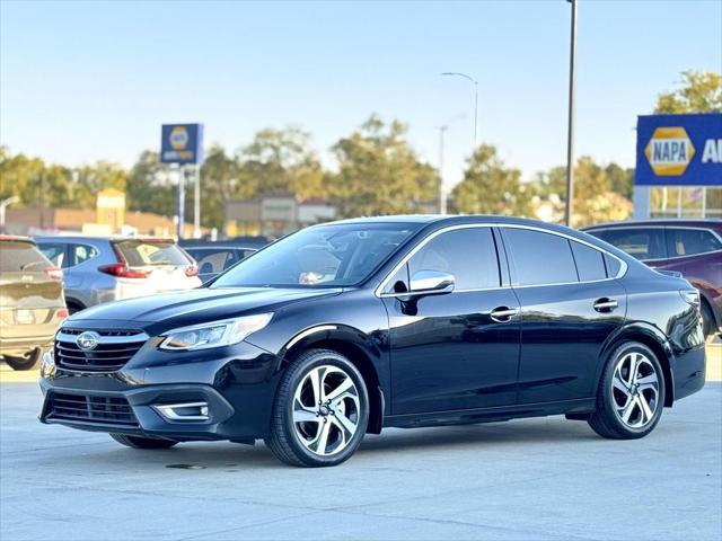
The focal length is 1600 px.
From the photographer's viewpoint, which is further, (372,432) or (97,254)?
(97,254)

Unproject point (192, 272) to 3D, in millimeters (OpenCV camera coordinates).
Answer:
(-2163, 22, 20578)

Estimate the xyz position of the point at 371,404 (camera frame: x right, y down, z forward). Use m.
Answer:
(0.06, 0.80, 9.62)

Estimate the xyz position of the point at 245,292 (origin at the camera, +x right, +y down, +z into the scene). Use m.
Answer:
(-0.70, 0.13, 9.73)

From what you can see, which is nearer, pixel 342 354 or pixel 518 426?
pixel 342 354

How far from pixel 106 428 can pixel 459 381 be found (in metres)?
2.20

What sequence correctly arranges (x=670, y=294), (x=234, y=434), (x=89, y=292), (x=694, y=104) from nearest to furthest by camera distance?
(x=234, y=434) → (x=670, y=294) → (x=89, y=292) → (x=694, y=104)

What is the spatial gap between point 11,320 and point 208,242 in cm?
900

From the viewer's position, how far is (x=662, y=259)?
2080cm

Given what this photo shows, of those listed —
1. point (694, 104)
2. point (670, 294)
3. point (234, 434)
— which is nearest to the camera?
point (234, 434)

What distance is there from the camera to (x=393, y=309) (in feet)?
31.8

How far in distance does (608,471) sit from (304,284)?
219 centimetres

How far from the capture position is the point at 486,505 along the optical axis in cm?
796

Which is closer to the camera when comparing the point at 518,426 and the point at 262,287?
the point at 262,287

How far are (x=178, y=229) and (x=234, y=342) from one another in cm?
7113

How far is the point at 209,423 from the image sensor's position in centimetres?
904

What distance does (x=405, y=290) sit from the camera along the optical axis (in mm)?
9828

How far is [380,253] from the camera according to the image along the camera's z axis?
10039 millimetres

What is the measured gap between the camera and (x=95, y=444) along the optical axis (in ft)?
35.0

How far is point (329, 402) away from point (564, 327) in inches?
77.4

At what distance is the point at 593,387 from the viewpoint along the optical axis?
35.2 ft

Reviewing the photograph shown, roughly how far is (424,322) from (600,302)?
5.19 feet

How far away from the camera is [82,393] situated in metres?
9.31
